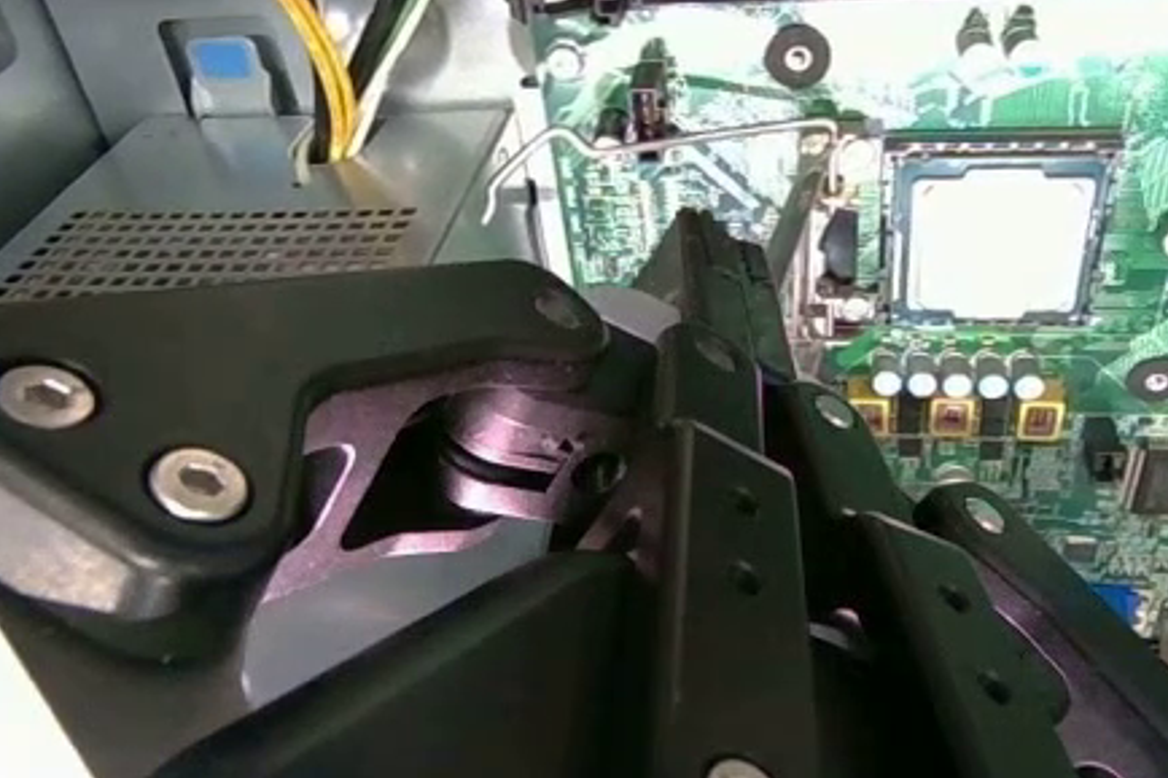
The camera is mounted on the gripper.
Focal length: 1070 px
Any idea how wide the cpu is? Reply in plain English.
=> 3.8 centimeters wide.
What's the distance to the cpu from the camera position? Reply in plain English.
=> It's roughly 20.4 centimeters from the lens.
